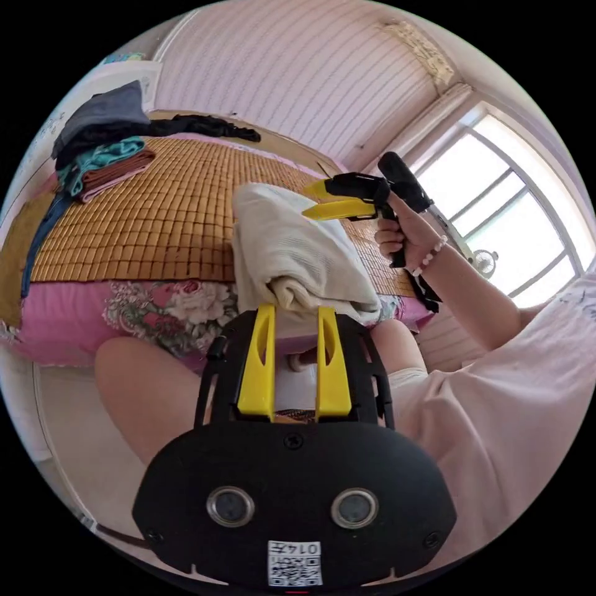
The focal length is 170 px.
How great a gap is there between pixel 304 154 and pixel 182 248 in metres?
1.565

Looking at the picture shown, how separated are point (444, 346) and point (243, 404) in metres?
2.178

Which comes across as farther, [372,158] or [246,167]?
[372,158]

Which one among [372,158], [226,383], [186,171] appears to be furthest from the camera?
[372,158]

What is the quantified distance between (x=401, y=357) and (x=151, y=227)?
0.715m

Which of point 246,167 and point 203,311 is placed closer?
point 203,311

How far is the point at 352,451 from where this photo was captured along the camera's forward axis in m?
0.042

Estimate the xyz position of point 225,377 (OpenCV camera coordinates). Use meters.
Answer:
(-0.033, 0.032, 0.070)

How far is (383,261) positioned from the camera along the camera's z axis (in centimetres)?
83.6

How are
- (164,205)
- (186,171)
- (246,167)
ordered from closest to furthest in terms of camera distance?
(164,205) → (186,171) → (246,167)

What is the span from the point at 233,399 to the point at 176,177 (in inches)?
26.82

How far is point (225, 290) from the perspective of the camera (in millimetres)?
342

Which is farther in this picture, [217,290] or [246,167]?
[246,167]

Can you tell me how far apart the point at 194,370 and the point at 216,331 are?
118mm

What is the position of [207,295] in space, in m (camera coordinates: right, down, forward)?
(-0.182, -0.017, 0.315)

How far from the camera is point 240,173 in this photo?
0.577 metres

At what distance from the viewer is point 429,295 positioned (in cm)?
84.7

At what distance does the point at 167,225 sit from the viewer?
32.0 centimetres

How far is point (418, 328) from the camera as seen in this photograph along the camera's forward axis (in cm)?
124.5

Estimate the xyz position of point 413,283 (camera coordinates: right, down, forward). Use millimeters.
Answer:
(687, -126, 917)

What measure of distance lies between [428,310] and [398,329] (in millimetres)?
694

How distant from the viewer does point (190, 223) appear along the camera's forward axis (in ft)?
1.169

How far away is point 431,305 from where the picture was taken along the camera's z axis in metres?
0.927
